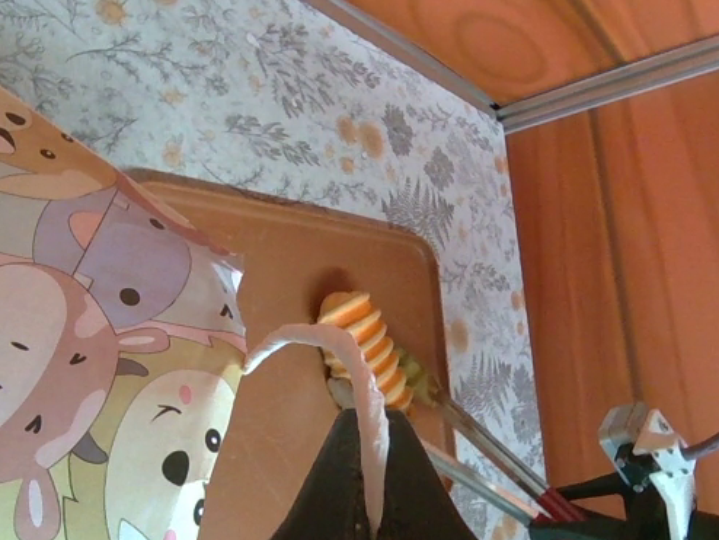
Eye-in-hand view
Q: Is the spot at [556, 278] further back in the scene than the spot at [264, 0]?
1. No
2. Yes
A: 2
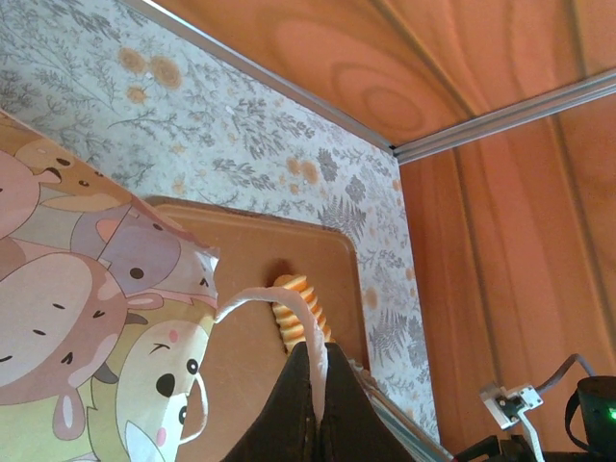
Q: Is the spot at [587, 345] further back in the scene than the spot at [119, 89]?
1. Yes
2. No
A: 1
